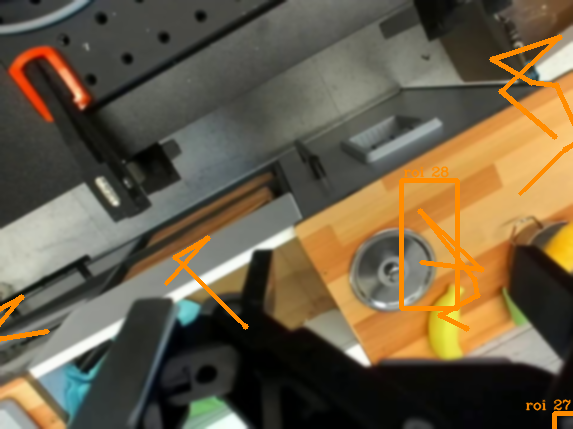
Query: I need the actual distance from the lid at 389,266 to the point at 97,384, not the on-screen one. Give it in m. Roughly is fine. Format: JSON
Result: {"answer_m": 0.39}
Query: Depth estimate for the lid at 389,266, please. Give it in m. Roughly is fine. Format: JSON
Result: {"answer_m": 0.45}
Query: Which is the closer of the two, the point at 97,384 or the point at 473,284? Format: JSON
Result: {"answer": "point at 97,384"}
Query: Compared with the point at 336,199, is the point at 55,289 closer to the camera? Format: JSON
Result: {"answer": false}
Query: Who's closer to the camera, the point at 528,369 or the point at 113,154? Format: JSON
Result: {"answer": "point at 528,369"}
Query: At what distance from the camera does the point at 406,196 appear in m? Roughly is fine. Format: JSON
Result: {"answer_m": 0.44}
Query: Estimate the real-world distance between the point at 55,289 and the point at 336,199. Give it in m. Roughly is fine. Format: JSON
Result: {"answer_m": 0.64}
